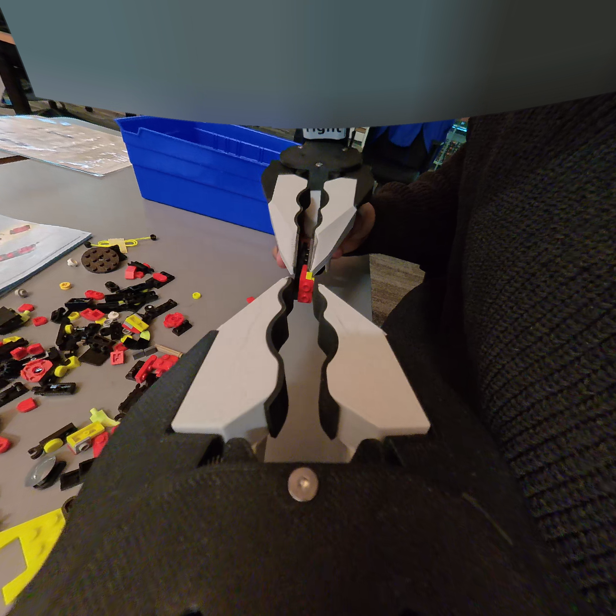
* **the black knitted sweater at pixel (533, 300) range from camera:** 5 in
* **estimated depth of the stapled paper instruction booklet at pixel (30, 246):** 11 in
* **more distant of the flat grey worktop at pixel (206, 240) / the round black studded plate at pixel (101, 260):** The flat grey worktop
* **viewer distance to pixel (510, 383):** 5 in
* **camera depth of the deep blue plastic bin at pixel (200, 173):** 14 in
* **pixel (449, 136) distance to camera:** 156 in
* **depth reading for pixel (590, 141):** 4 in
